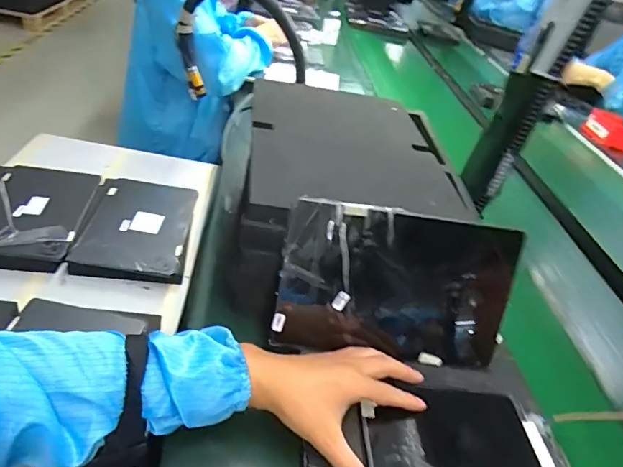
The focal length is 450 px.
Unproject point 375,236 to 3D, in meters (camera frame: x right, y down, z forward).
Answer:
(0.068, 0.003, 0.491)

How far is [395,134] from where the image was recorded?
74.5 cm

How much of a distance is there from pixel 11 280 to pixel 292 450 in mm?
510

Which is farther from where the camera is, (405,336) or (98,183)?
(98,183)

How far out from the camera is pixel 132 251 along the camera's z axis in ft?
2.35

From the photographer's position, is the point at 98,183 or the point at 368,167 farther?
the point at 98,183

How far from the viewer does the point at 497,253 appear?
19.81 inches

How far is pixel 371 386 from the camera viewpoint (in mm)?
439

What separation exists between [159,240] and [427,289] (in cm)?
46.7

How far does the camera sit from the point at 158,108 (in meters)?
1.18

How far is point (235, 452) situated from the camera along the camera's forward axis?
17.24 inches

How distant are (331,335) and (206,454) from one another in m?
0.18

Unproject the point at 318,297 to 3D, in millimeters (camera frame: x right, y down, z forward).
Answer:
(7, 71, 498)

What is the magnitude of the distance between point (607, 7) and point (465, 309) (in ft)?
1.17

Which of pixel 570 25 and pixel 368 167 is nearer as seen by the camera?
pixel 570 25

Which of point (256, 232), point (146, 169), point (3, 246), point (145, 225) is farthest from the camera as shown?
point (146, 169)

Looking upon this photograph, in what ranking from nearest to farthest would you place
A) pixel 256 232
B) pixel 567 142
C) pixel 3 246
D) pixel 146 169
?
pixel 256 232, pixel 3 246, pixel 146 169, pixel 567 142

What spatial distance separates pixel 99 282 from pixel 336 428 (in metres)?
0.48

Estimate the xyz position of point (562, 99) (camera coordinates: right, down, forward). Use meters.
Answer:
(0.904, -0.486, 1.715)

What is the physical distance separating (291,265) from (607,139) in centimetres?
128.2

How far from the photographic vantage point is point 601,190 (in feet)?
4.81

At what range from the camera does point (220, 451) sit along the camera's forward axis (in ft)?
1.42

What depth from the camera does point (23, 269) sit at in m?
0.66
